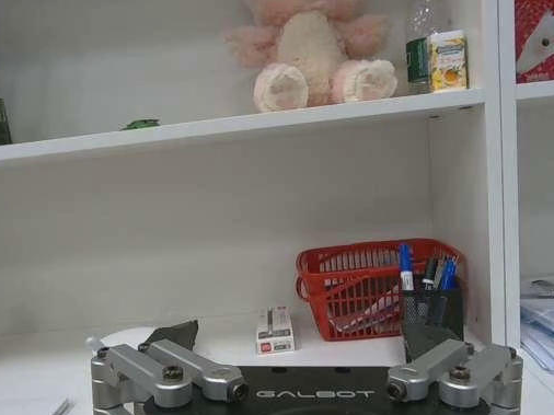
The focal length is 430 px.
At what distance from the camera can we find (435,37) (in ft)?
1.865

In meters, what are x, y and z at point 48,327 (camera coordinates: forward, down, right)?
(0.843, 0.241, -0.457)

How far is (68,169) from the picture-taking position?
31.60 inches

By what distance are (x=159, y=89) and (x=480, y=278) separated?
24.12 inches

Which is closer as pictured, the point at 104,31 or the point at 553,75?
the point at 553,75

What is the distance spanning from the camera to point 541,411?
16.99 inches

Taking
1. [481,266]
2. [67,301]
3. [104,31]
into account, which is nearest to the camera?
[481,266]

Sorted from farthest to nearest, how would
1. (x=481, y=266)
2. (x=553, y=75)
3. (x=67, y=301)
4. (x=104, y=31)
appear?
1. (x=67, y=301)
2. (x=104, y=31)
3. (x=553, y=75)
4. (x=481, y=266)

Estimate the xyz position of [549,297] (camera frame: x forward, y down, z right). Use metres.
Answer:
(0.573, 0.123, 0.371)

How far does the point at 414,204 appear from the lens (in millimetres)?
781

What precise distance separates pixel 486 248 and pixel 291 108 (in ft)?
1.038

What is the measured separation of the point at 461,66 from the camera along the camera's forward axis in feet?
1.860

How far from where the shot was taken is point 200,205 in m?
0.797

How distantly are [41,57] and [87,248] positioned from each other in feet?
1.162

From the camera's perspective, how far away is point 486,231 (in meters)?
0.556

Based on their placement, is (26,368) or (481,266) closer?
(481,266)

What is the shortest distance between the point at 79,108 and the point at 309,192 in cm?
44.5

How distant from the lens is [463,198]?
627mm

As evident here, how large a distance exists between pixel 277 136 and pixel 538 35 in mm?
432

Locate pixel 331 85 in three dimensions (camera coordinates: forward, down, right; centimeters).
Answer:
(63.0, -17.5, 7.8)

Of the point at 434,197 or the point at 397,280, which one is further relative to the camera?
the point at 434,197

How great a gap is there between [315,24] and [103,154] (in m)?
0.400

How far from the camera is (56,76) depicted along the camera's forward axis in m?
0.785
